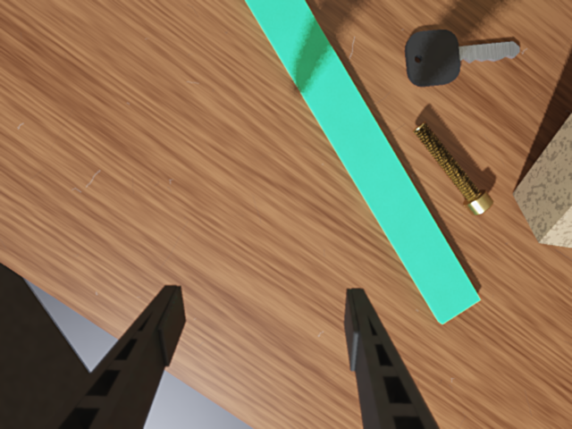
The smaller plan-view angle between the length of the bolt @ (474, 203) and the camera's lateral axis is 50 degrees.
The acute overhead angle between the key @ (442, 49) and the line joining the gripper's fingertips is 7 degrees.
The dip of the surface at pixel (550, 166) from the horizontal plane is 90 degrees.
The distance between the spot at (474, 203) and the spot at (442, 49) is 3.1 inches.
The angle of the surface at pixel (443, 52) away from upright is 90 degrees.
